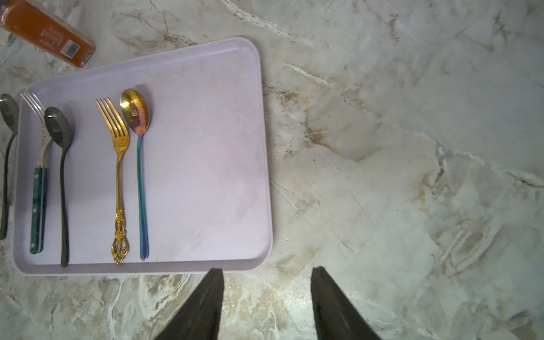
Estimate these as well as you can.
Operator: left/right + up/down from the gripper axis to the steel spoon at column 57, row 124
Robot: The sideways and vertical offset from the gripper's axis to the steel spoon at column 57, row 124 is 0.300 m left and 0.020 m up.
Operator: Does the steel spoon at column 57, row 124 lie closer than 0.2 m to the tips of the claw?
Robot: No
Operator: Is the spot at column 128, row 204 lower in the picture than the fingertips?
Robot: No.
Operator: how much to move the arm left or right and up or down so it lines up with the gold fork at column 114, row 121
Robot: Move 0.218 m left and 0.025 m up.
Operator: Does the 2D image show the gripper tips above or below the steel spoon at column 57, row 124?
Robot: In the 2D image, the gripper tips are below the steel spoon at column 57, row 124.
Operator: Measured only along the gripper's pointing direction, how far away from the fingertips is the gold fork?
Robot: Something like 0.202 m.
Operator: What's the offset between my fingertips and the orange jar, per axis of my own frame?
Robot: The move is 0.284 m left, 0.122 m up and 0.241 m forward.
